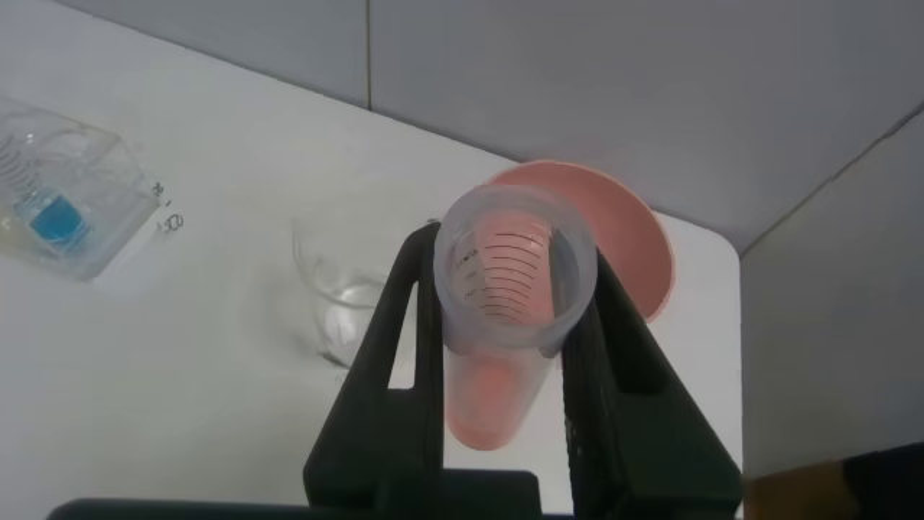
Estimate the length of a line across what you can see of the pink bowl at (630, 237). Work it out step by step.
Actual size: about 13.5 cm
Opposite edges: (531, 162), (672, 284)
Size in the image = sqrt((672 - 531)^2 + (284 - 162)^2) = 186 px
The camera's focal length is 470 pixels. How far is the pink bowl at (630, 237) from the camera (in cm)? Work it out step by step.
Distance from the camera = focal length * actual size / size in the image = 470 * 13.5 / 186 = 34.1 cm
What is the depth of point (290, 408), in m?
0.311
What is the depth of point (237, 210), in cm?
38.7
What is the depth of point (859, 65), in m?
0.304
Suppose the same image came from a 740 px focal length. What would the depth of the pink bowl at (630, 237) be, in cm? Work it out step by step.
Distance from the camera = focal length * actual size / size in the image = 740 * 13.5 / 186 = 53.7 cm
